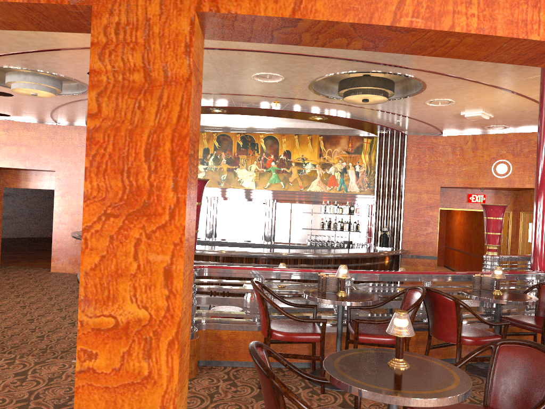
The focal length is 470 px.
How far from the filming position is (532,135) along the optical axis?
9.33 metres

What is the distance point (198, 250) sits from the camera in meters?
8.06

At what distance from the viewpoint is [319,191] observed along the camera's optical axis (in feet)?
35.8

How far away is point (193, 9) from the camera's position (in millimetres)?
1558

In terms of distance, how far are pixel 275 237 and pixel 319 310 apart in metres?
3.11

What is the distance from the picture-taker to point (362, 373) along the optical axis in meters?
2.04

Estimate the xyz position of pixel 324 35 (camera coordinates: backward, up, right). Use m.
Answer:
(-1.72, 0.64, 0.19)

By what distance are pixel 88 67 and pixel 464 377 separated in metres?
6.17

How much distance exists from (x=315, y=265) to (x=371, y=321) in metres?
4.86

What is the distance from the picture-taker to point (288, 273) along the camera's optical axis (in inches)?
167

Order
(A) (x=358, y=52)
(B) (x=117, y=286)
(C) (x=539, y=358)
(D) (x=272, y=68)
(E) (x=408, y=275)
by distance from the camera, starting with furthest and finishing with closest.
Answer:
(D) (x=272, y=68) → (A) (x=358, y=52) → (E) (x=408, y=275) → (C) (x=539, y=358) → (B) (x=117, y=286)

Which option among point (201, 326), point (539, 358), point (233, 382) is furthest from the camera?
point (201, 326)

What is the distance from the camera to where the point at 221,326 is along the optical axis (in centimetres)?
417

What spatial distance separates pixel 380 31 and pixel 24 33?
494 cm

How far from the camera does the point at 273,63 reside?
587 centimetres

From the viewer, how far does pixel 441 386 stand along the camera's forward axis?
192 centimetres

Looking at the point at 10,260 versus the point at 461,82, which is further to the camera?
the point at 10,260

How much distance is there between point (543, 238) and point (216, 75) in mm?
4547

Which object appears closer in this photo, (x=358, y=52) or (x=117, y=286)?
(x=117, y=286)

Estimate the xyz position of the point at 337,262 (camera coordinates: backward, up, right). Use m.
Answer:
(-8.74, -0.95, 1.21)

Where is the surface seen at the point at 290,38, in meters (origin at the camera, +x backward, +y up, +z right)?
(-1.76, 0.65, 0.07)

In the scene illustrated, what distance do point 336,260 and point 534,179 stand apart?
14.1 feet
